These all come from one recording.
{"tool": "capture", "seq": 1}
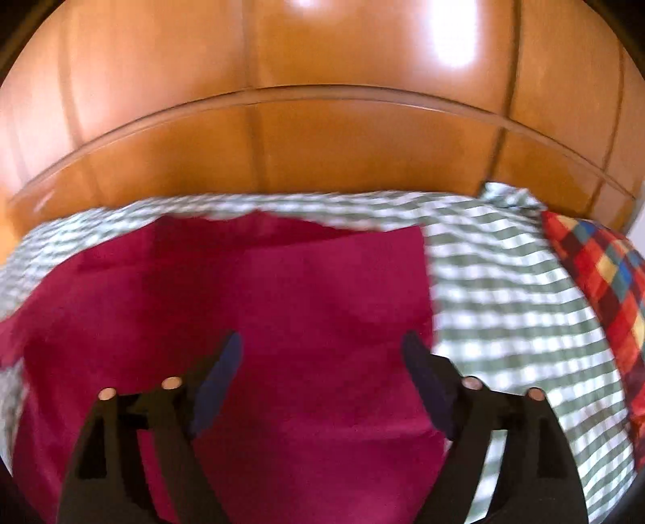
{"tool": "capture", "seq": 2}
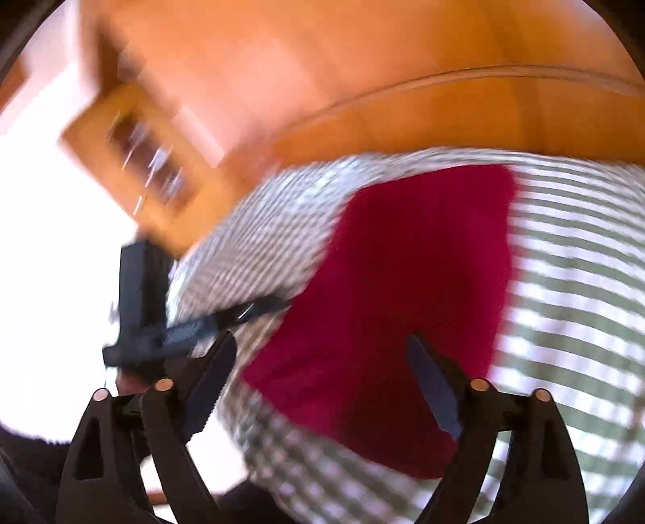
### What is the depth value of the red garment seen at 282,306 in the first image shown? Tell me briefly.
Depth: 166 mm.

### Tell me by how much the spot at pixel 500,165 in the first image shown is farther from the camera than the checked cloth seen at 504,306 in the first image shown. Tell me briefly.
It's 115 mm farther away.

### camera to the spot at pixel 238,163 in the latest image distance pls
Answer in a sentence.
The spot at pixel 238,163 in the latest image sits about 1009 mm away.

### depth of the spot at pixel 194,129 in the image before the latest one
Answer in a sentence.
The camera is 294 mm from the spot at pixel 194,129 in the image before the latest one.

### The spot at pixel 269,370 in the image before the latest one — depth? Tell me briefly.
140 mm, roughly.

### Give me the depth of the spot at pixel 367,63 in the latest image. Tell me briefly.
Its depth is about 361 mm.

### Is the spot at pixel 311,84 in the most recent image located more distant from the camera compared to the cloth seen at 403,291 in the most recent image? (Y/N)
Y.

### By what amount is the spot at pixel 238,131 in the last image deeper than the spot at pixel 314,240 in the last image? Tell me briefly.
Roughly 371 mm.

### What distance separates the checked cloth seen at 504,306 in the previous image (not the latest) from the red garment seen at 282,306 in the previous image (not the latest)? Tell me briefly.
Looks like 197 mm.

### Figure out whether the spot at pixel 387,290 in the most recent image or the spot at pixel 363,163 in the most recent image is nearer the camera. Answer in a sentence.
The spot at pixel 387,290 in the most recent image is the nearer one.

